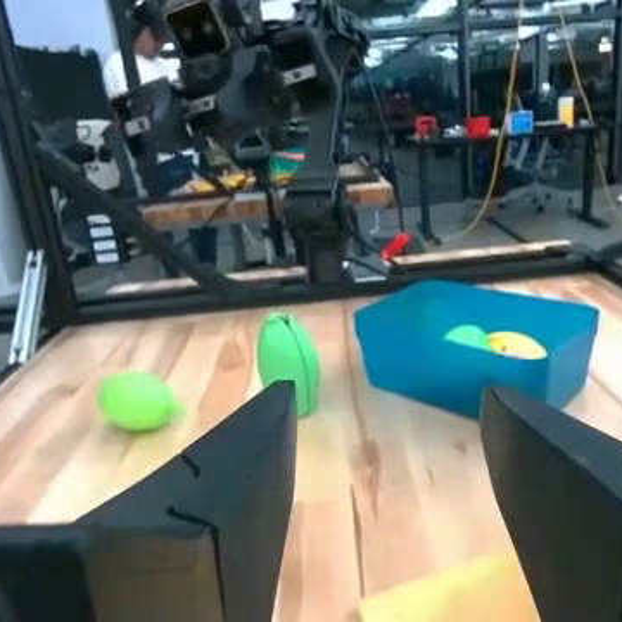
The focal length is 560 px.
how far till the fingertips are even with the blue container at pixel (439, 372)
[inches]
12.3 inches more.
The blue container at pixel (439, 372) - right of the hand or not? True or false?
True
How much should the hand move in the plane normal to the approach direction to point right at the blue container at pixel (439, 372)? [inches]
You'd move 2.4 inches right and 5.9 inches down.
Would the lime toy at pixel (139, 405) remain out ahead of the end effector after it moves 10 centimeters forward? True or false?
True
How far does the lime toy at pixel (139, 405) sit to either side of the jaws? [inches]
Should be 7.3 inches left.
